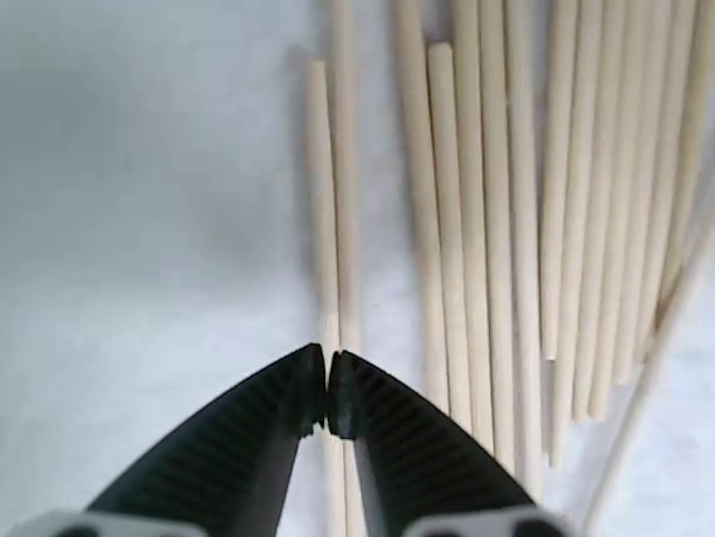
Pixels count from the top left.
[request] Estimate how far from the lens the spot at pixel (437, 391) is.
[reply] Approximately 6 inches
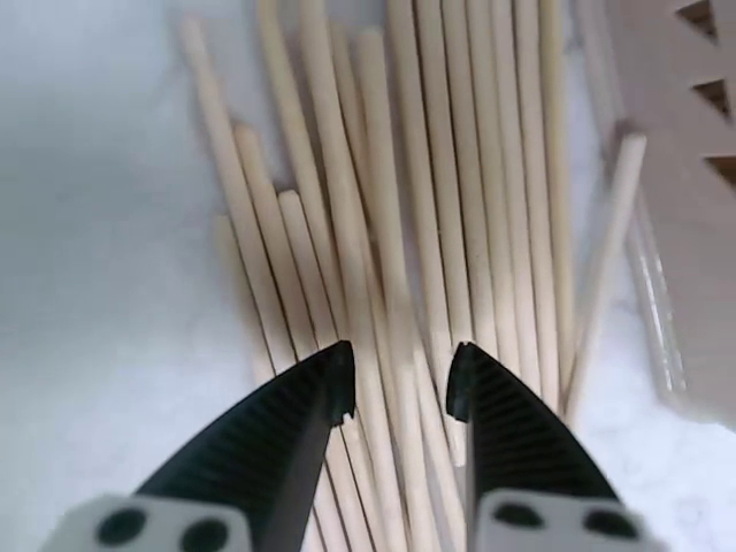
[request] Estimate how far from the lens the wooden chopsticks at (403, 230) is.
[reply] Approximately 6 inches
